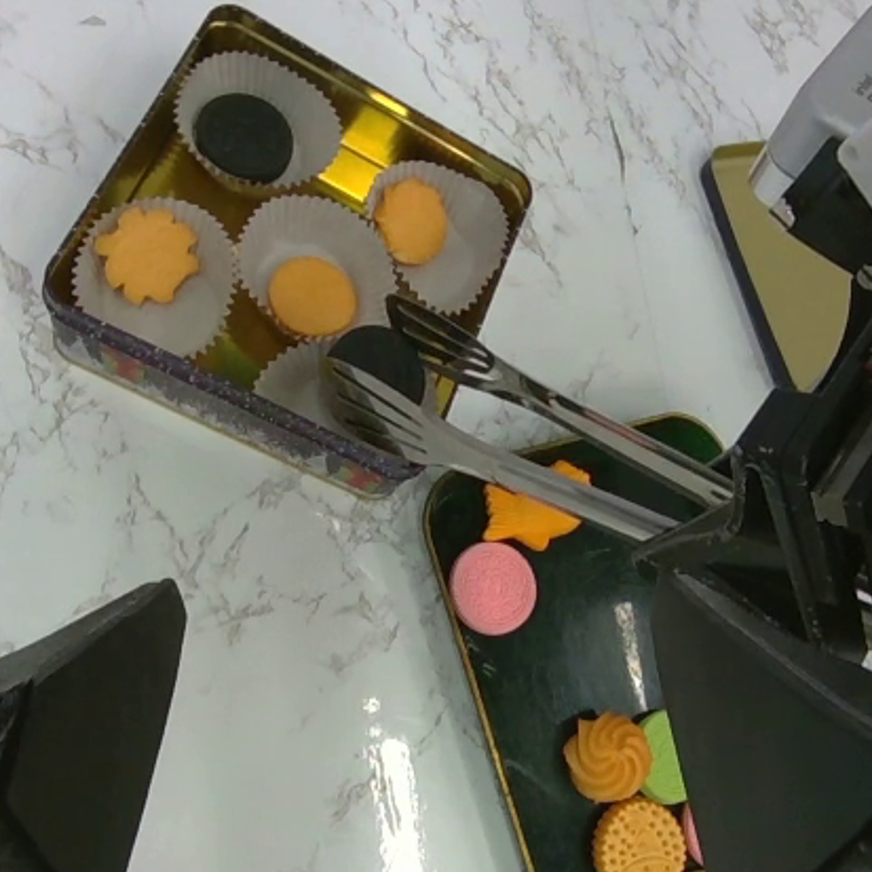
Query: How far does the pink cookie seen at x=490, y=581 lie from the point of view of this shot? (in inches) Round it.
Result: Roughly 16 inches from the viewpoint.
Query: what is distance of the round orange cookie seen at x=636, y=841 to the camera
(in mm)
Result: 388 millimeters.
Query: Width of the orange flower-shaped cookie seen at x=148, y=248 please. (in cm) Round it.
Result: Best guess: 4 centimeters.
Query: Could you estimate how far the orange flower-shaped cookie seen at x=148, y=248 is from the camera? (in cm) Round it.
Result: I'd estimate 36 centimeters.
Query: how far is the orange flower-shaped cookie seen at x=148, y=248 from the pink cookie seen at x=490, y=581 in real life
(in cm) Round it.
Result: Around 22 centimeters.
